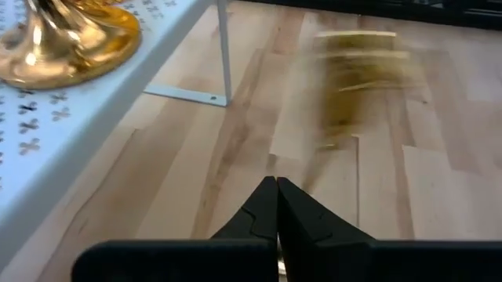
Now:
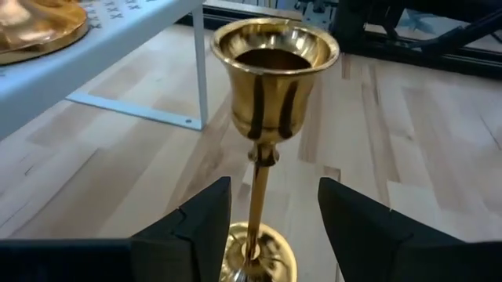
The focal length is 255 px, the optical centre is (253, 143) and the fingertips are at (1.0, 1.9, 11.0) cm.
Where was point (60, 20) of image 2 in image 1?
[126, 35]
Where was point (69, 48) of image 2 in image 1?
[134, 55]
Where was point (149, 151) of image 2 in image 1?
[181, 129]
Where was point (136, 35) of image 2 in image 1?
[178, 33]
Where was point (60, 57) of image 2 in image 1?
[130, 66]
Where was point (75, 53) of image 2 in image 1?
[140, 60]
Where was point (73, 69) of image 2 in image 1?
[142, 76]
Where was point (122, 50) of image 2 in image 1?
[171, 50]
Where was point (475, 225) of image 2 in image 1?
[485, 185]
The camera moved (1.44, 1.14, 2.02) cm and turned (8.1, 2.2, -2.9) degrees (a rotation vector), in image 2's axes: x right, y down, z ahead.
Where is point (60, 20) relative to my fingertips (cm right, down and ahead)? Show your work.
Same point in image 1: (126, 35)
Lens distortion: small
Corrected for the turn = (126, 35) rotated by (-8.1, -2.2, 2.9) degrees = (125, 68)
Disparity in x = 125 - 60 = 65 px
Pixels from centre = 125 - 253 = -128 px
Depth = (focal length * move right - pixels from centre * move ahead) / disparity = (255 * 1.44 - (-128) * 2.02) / 65 = (367.2 - (-258.56)) / 65 = 625.76 / 65 = 9.6 cm
Right of the camera = (x - centre x) * depth / focal length = (60 - 253) * 9.6 / 255 = -7.3 cm
Down from the camera = (y - centre y) * depth / focal length = (20 - 143) * 9.6 / 255 = -4.6 cm
From the fingertips = (right, down, depth) - fingertips = (-7.3, -4.6, 9.6) - (1.0, 1.9, 11.0) = (-8.3, -6.5, -1.4) cm
Between the fingers? no
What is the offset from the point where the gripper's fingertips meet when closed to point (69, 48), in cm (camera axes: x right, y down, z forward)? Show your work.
Same point in image 1: (134, 55)
Lens distortion: small
Corrected for the turn = (134, 55) rotated by (-8.1, -2.2, 2.9) degrees = (130, 87)
Disparity in x = 130 - 69 = 61 px
Pixels from centre = 130 - 253 = -123 px
Depth = (focal length * move right - pixels from centre * move ahead) / disparity = (255 * 1.44 - (-123) * 2.02) / 61 = (367.2 - (-248.46)) / 61 = 615.66 / 61 = 10.1 cm
Right of the camera = (x - centre x) * depth / focal length = (69 - 253) * 10.1 / 255 = -7.3 cm
Down from the camera = (y - centre y) * depth / focal length = (48 - 143) * 10.1 / 255 = -3.8 cm
From the fingertips = (right, down, depth) - fingertips = (-7.3, -3.8, 10.1) - (1.0, 1.9, 11.0) = (-8.3, -5.7, -0.9) cm
Between the fingers? no
